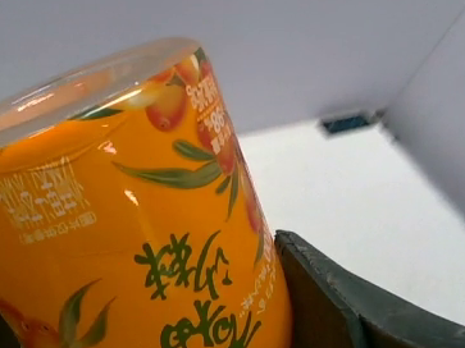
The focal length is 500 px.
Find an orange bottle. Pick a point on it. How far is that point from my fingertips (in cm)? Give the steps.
Where the fingertips would meet: at (154, 239), depth ≈ 14.9 cm
Orange bottle: at (95, 197), depth ≈ 8.0 cm
Ahead = object depth - fingertip depth = 8.0 - 14.9 = -6.9 cm
Right of the fingertips ≈ -0.7 cm
Down from the fingertips ≈ -1.4 cm
Distance = sqrt(ahead^2 + right^2 + down^2) = sqrt((-6.9)^2 + (-0.7)^2 + (-1.4)^2) = 7.1 cm
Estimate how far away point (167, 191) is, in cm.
8.5
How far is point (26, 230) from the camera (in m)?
0.081
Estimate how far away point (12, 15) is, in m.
0.434
